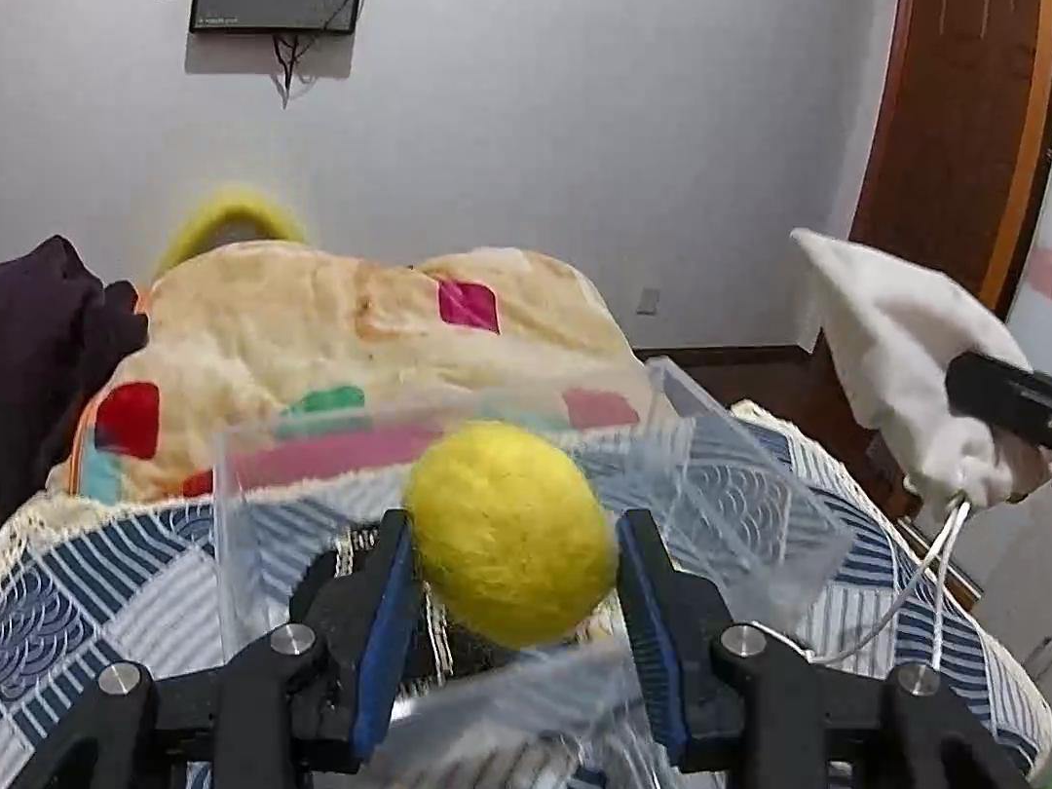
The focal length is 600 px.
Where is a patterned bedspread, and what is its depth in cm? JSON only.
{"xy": [128, 583], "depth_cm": 25.1}
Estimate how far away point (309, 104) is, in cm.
129.7
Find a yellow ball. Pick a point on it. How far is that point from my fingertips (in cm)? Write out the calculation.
Where the fingertips would meet: at (520, 533), depth ≈ 13.1 cm
Yellow ball: at (511, 536), depth ≈ 10.2 cm
Ahead = object depth - fingertip depth = 10.2 - 13.1 = -2.9 cm
Right of the fingertips ≈ -0.1 cm
Down from the fingertips ≈ -0.7 cm
Total distance = √(ahead² + right² + down²) = √((-2.9)² + (-0.1)² + (-0.7)²) = 3.0 cm
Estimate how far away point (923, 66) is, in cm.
163.7
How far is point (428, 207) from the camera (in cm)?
155.5
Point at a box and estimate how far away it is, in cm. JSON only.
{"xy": [647, 434], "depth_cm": 37.0}
